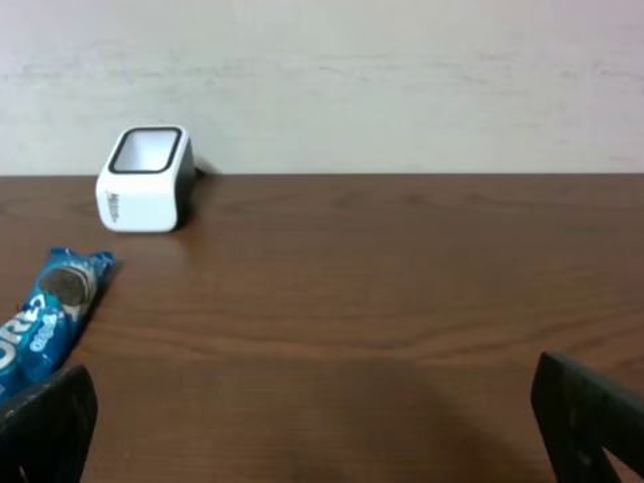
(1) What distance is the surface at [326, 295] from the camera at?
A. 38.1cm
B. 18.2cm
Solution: A
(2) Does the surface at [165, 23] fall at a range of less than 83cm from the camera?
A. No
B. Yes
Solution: B
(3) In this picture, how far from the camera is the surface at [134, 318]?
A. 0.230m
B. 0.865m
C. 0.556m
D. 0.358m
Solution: D
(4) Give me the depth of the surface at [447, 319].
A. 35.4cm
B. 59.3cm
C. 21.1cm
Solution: A
